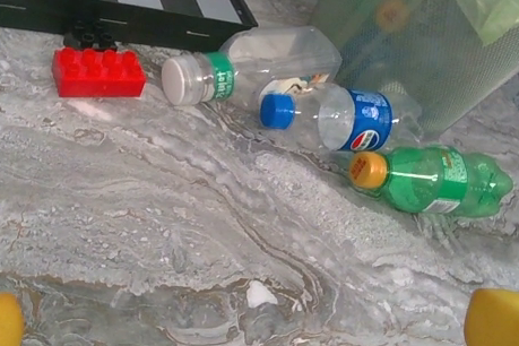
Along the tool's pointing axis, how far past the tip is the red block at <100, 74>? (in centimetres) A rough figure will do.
25
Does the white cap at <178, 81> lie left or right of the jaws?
left
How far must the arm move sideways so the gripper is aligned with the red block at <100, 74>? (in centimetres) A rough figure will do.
left: 11
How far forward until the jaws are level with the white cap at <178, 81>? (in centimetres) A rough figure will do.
27
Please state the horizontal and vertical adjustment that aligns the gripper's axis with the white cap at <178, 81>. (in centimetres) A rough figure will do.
left: 5 and down: 3
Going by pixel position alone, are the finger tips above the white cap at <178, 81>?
no
